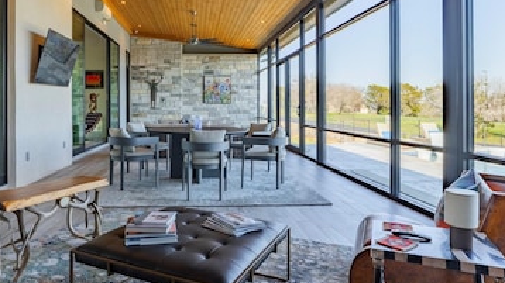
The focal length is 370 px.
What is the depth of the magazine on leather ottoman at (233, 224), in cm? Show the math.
Edges: (206, 217), (260, 231)
True size ~ 31.4 cm
Apparent size = sqrt((260 - 206)**2 + (231 - 217)**2) = 56 px
Depth = focal length * true size / apparent size = 370 * 31.4 / 56 = 207.5 cm
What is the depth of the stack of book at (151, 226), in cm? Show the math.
Edges: (124, 230), (177, 227)
True size ~ 27.2 cm
Apparent size = sqrt((177 - 124)**2 + (230 - 227)**2) = 53 px
Depth = focal length * true size / apparent size = 370 * 27.2 / 53 = 189.9 cm
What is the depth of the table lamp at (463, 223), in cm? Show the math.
Edges: (461, 188), (461, 250)
True size ~ 27.9 cm
Apparent size = 250 - 188 = 62 px
Depth = focal length * true size / apparent size = 370 * 27.9 / 62 = 166.5 cm
